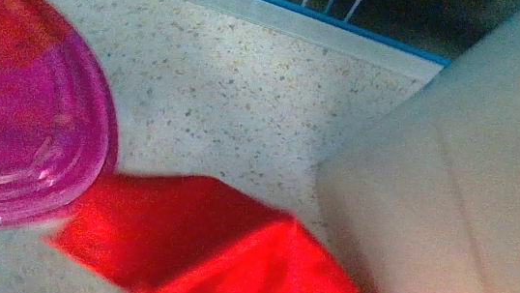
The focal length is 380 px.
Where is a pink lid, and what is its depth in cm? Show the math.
Position in the image: (36, 126)
Edge pixels: (52, 7), (52, 219)
Size in the image = 219 - 7 = 212 px
True size ~ 8.1 cm
Depth = focal length * true size / size in the image = 380 * 8.1 / 212 = 14.5 cm
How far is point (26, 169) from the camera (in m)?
0.138
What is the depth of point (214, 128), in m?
0.257
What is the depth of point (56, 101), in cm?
13.7
